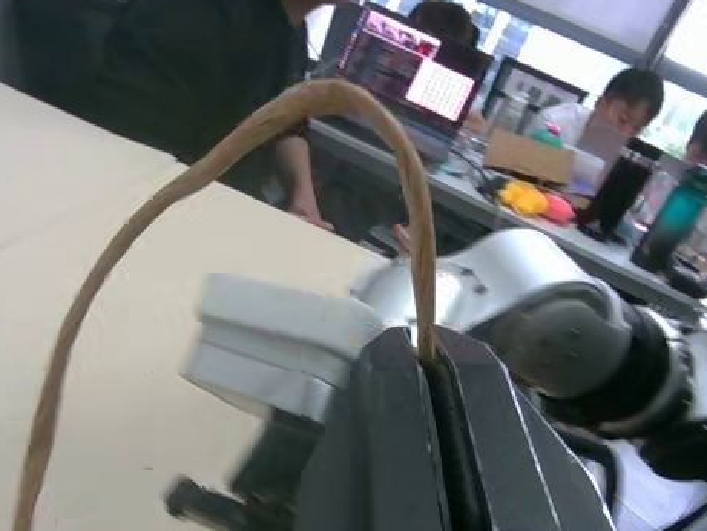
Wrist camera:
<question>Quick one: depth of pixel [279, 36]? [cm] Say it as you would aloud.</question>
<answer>Ninety-nine centimetres</answer>
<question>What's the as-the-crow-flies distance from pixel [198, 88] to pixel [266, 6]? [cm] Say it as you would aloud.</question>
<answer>Seventeen centimetres</answer>
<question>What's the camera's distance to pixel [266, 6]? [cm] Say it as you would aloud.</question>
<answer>Ninety-six centimetres</answer>
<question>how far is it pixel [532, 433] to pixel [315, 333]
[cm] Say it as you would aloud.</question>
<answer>Eight centimetres</answer>
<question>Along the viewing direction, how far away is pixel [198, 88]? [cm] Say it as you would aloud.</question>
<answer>Ninety-three centimetres</answer>
